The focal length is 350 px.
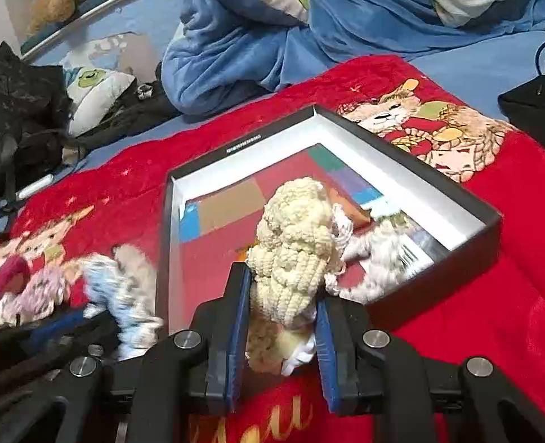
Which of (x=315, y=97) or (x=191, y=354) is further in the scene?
(x=315, y=97)

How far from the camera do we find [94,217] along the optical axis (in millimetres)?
508

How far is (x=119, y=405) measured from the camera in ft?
0.220

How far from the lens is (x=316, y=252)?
0.348 feet

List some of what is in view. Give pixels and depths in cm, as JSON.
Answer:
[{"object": "cream scrunchie", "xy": [295, 246], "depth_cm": 10.8}]

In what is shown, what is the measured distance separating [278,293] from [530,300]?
150mm

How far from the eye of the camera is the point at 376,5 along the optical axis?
655mm

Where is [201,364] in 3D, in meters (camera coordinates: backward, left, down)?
(-0.078, 0.017, 0.035)

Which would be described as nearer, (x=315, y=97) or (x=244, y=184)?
(x=244, y=184)

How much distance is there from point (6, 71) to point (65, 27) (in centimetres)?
30.0

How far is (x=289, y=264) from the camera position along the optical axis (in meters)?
0.106

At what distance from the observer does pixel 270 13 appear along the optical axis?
69.6 cm

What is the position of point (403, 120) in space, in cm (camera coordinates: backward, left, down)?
(-38.0, -15.7, -11.8)

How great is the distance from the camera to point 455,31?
61.5 centimetres

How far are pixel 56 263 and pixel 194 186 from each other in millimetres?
231

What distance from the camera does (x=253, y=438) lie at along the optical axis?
0.508ft

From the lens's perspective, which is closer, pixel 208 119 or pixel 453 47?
pixel 453 47

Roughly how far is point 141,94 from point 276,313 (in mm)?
1076
